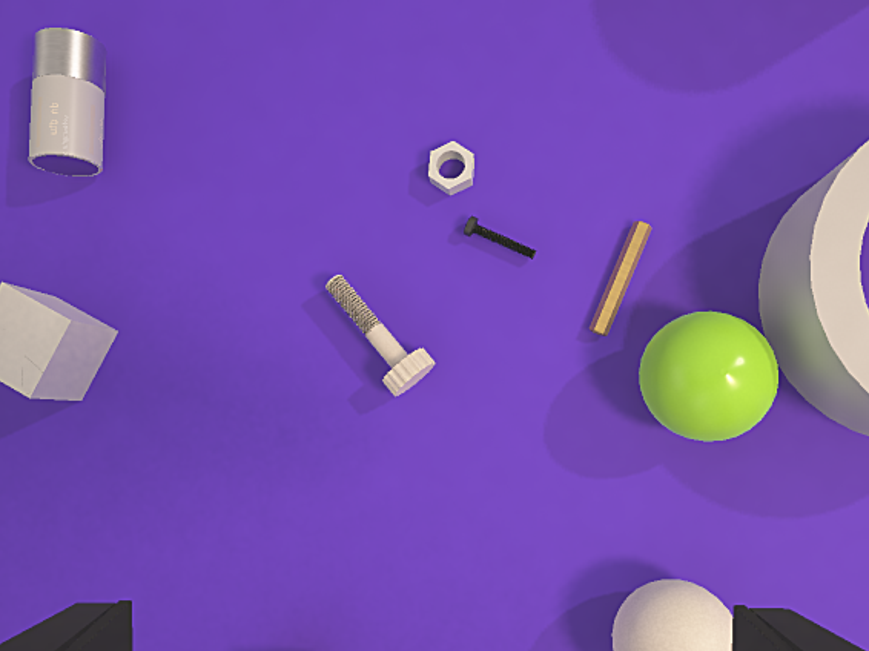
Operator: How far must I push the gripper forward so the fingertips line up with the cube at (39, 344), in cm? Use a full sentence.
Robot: The remaining forward travel before the fingers are even with the cube at (39, 344) is 14.4 cm.
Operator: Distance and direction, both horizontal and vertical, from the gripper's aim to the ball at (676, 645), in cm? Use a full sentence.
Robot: Aiming the tool tip at the ball at (676, 645) without moving forward requires 7.3 cm to the right and 4.7 cm down.
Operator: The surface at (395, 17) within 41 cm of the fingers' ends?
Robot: Yes
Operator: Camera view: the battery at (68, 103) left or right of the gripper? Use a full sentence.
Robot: Relative to the gripper, the battery at (68, 103) is on the left.
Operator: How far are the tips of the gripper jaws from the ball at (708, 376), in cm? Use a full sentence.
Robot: Distance from the claw tips to the ball at (708, 376) is estimated at 13.8 cm.
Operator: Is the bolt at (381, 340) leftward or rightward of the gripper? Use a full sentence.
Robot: In this image, the bolt at (381, 340) sits on the gripper's left.
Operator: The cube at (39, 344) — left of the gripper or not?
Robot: Yes
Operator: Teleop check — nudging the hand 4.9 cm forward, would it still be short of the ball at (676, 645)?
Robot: Yes
